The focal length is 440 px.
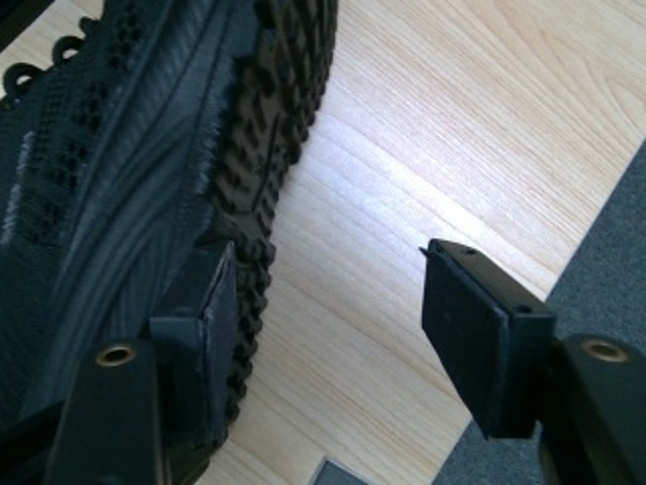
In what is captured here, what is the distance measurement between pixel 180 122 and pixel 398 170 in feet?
0.401

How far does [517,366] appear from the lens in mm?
73

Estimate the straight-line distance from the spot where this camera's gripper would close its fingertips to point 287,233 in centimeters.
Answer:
8.5

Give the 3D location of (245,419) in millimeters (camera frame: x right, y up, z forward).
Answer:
(-32, -73, 179)

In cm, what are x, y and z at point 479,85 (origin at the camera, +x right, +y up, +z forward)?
(7.7, 7.7, 22.2)

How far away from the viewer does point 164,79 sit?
0.109m

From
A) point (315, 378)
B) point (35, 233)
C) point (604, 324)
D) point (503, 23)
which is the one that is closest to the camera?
point (35, 233)

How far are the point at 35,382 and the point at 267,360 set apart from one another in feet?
0.316

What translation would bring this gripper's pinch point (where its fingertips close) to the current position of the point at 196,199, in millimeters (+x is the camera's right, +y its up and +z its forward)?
(-32, 17, -8)

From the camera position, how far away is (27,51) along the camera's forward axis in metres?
0.191

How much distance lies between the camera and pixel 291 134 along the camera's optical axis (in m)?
0.162

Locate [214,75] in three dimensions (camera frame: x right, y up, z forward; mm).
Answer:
(-27, 42, 109)

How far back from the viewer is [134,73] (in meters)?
0.110

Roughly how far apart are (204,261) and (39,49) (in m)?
0.179

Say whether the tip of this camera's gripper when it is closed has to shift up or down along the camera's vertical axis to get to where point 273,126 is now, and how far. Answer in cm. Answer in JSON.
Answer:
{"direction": "up", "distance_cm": 4.6}

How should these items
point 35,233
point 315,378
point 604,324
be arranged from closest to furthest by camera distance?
1. point 35,233
2. point 315,378
3. point 604,324

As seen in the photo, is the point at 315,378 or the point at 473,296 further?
the point at 315,378

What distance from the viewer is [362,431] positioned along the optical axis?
185 mm

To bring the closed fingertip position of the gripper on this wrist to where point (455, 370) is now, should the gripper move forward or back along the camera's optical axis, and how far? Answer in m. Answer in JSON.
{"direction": "back", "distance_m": 0.023}

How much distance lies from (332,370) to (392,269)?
0.052 metres

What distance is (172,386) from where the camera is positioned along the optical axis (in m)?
0.067

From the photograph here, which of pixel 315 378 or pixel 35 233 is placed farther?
pixel 315 378

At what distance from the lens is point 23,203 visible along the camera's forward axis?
122 millimetres

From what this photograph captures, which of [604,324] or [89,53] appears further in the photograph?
[604,324]

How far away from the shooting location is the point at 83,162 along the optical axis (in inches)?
4.34

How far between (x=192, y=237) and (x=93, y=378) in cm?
4.8

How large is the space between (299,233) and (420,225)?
5.6cm
